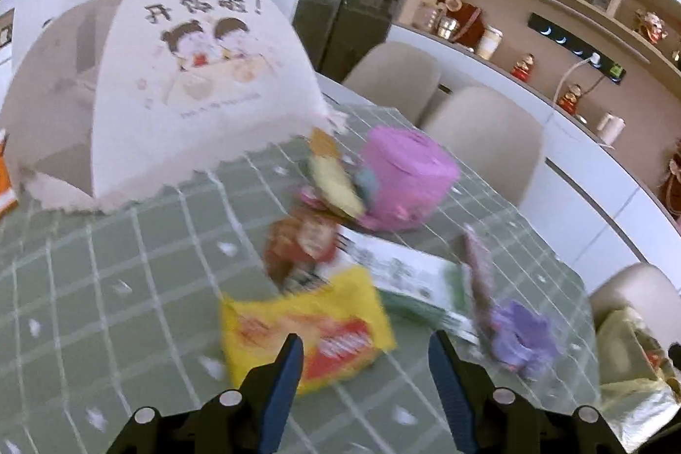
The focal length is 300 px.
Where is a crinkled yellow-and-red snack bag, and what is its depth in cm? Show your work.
Location: (341, 323)
Edges: (297, 293), (319, 387)
Size in the image = √((319 - 297)² + (387 - 293)²) = 97 px
Actual size ≈ 6.4 cm
Depth = focal length × actual size / size in the image = 300 × 6.4 / 97 = 19.8 cm
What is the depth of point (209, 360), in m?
0.179
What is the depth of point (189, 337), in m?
0.183
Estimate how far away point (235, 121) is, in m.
0.319
